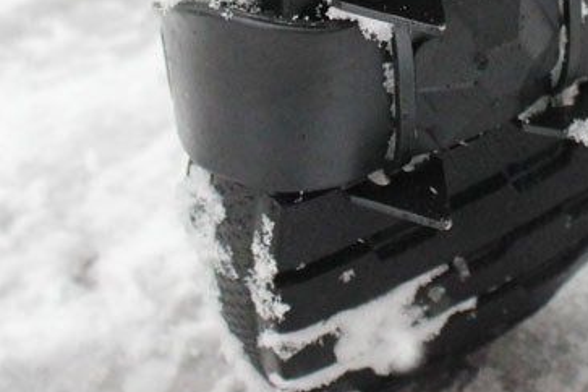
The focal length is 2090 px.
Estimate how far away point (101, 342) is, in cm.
64.2
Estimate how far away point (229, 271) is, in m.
0.56
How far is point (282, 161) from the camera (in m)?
0.54
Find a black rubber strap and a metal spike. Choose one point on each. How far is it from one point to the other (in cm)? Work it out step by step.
Black rubber strap: pixel (349, 80), depth ≈ 53.3 cm
Metal spike: pixel (402, 4), depth ≈ 53.2 cm
Gap across the image ≈ 2.4 cm
Depth gap = 53.3 - 53.2 = 0.1 cm
Total distance = sqrt(gap across the image^2 + depth gap^2) = sqrt(2.4^2 + 0.1^2) = 2.4 cm
